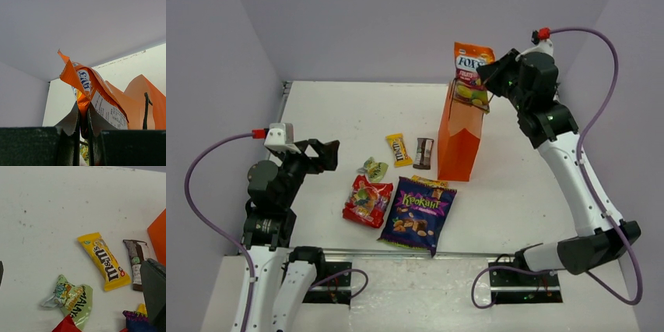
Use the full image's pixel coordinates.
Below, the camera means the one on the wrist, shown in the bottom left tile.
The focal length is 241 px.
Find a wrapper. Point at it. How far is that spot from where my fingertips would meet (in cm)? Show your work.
Where the fingertips would meet: pixel (68, 275), depth ≈ 14.8 cm
Wrapper: pixel (73, 298), depth ≈ 43.2 cm
Forward = object depth − fingertip depth = 43.2 − 14.8 = 28.4 cm
Right of the fingertips ≈ -0.7 cm
Down from the fingertips ≈ 8.9 cm
Straight-line distance = √(forward² + right² + down²) = √(28.4² + (-0.7)² + 8.9²) = 29.8 cm
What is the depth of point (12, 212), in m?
0.54
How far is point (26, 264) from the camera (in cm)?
47.6
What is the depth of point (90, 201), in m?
0.63
